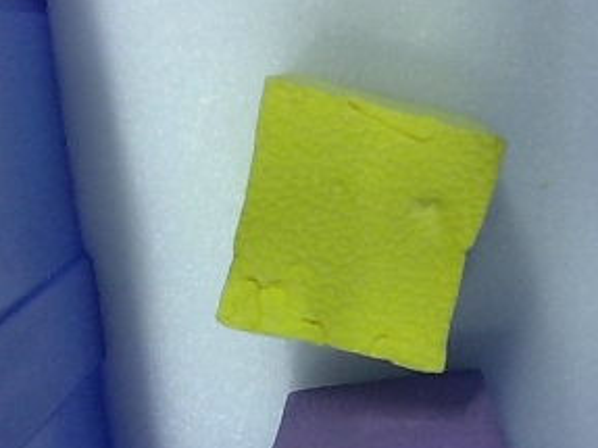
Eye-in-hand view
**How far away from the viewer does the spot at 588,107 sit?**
Approximately 11.2 inches.

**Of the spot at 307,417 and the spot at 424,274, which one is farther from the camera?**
The spot at 307,417, I'd say.

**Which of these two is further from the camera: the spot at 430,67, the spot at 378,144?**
The spot at 430,67 is the farther one.

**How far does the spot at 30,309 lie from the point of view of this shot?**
10.0 inches from the camera.

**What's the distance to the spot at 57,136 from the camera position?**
Depth: 11.4 inches.

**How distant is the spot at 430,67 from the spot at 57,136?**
I get 4.4 inches.

